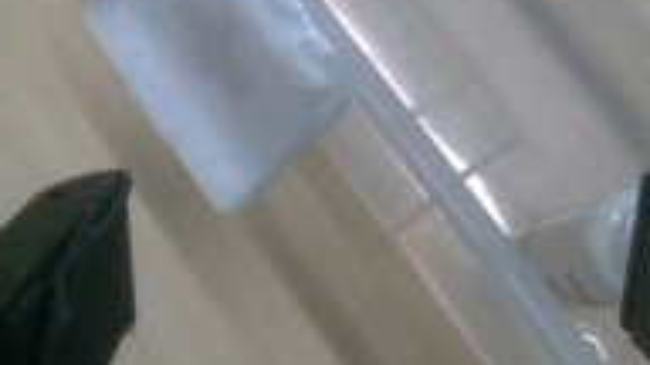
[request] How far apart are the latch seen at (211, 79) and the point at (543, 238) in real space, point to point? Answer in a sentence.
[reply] From the latch seen at (211, 79) to the point at (543, 238) it is 113 mm.
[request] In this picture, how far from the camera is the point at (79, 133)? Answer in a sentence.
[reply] In camera coordinates, the point at (79, 133) has a depth of 235 mm.
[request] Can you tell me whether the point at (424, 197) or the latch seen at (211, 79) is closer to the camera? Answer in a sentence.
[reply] Comparing how far the point at (424, 197) and the latch seen at (211, 79) are from the camera, the nearer is the latch seen at (211, 79).
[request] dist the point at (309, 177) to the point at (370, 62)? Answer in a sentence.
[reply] The estimated distance from the point at (370, 62) to the point at (309, 177) is 44 mm.
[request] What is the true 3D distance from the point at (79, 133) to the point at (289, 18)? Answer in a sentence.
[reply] Measured in 3D, the distance from the point at (79, 133) to the point at (289, 18) is 118 mm.
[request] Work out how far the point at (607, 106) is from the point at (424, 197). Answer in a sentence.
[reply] The distance separating the point at (607, 106) and the point at (424, 197) is roughly 72 mm.
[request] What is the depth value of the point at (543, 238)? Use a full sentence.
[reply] The camera's distance to the point at (543, 238) comes out to 226 mm.
